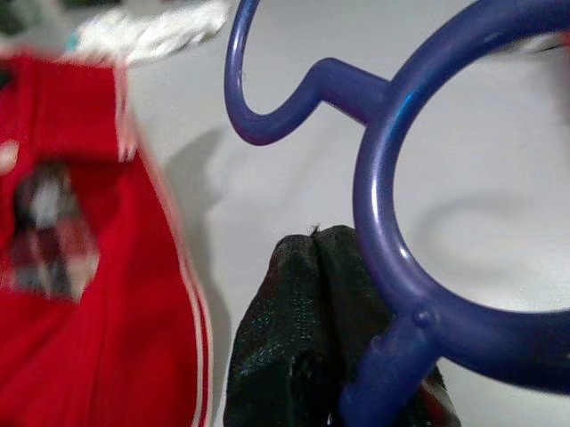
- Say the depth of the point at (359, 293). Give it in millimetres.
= 66
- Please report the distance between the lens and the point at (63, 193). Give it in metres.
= 0.208
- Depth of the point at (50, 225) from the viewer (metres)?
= 0.200
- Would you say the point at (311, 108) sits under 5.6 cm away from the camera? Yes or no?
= no
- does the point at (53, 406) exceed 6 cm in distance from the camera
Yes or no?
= yes
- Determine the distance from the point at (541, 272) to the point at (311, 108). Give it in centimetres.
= 16.4
